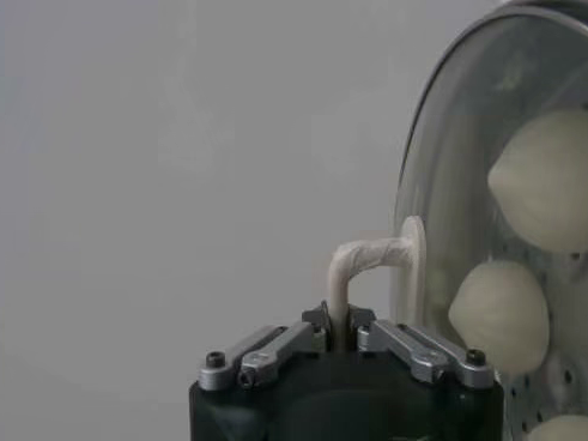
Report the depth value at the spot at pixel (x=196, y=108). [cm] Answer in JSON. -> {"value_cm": 51.3}
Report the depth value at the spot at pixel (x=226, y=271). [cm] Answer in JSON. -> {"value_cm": 49.2}
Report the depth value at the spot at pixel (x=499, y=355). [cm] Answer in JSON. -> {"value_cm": 24.3}
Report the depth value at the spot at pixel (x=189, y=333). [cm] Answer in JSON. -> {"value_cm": 48.6}
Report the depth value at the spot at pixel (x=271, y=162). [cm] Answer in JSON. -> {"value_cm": 50.4}
